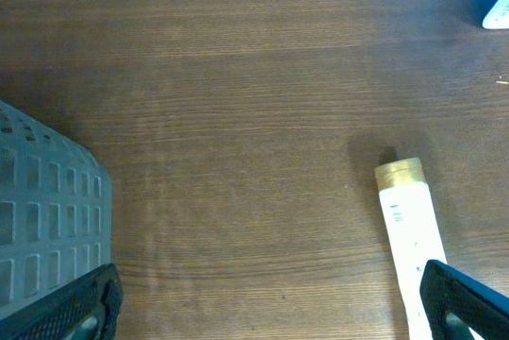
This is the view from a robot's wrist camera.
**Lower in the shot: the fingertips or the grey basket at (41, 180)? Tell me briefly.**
In the shot, the fingertips appear lower than the grey basket at (41, 180).

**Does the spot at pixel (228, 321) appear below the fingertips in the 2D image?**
Yes.

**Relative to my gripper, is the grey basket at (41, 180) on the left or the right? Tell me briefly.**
That's left.

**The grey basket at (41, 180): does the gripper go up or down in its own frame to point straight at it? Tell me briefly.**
Move the gripper down.

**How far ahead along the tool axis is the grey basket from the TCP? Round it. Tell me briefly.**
Approximately 12 cm.

